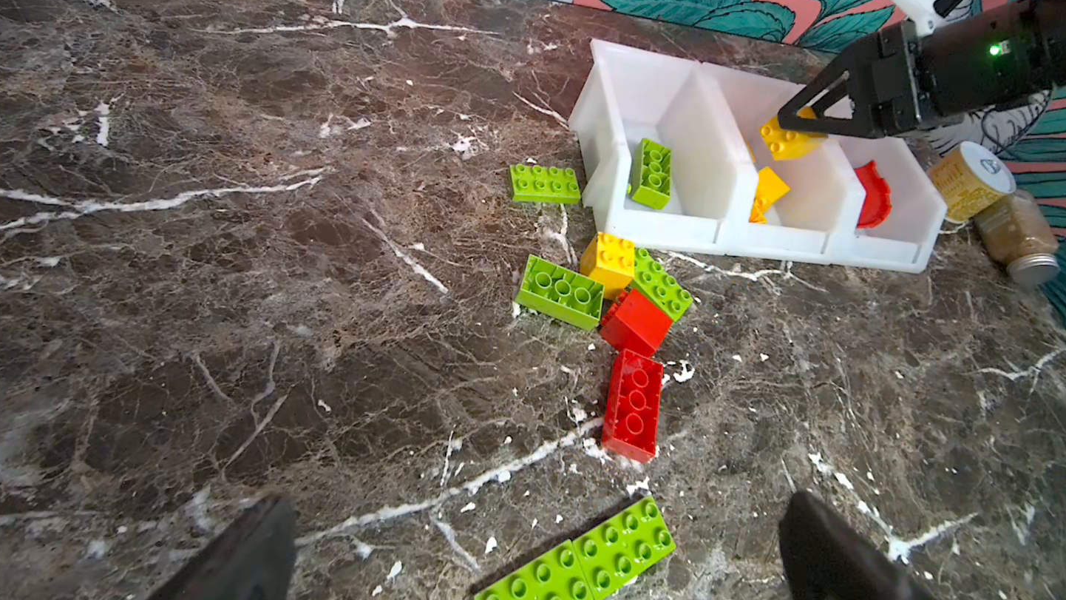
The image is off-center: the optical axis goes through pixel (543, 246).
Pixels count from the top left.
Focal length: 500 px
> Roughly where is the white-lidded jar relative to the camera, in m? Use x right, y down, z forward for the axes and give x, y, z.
(0.525, -0.058, 0.594)
